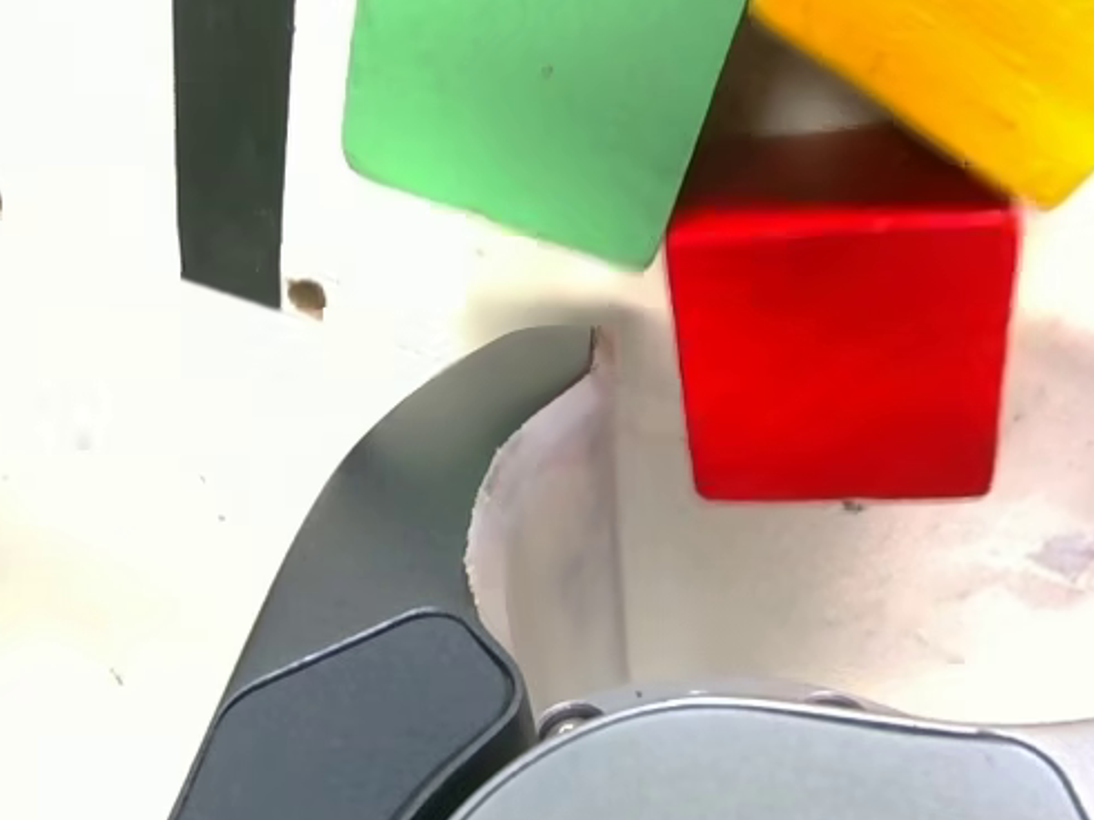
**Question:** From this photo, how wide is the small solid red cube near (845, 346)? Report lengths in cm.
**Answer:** Looks like 4.1 cm.

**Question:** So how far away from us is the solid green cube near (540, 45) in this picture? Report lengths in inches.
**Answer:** It's about 3.7 in away.

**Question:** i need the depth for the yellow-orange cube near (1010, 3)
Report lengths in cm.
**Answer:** Approximately 8.2 cm.

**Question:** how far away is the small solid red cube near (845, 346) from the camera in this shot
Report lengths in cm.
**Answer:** Looks like 10.7 cm.

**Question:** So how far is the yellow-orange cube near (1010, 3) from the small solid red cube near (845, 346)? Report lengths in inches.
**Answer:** My estimate is 1.6 in.

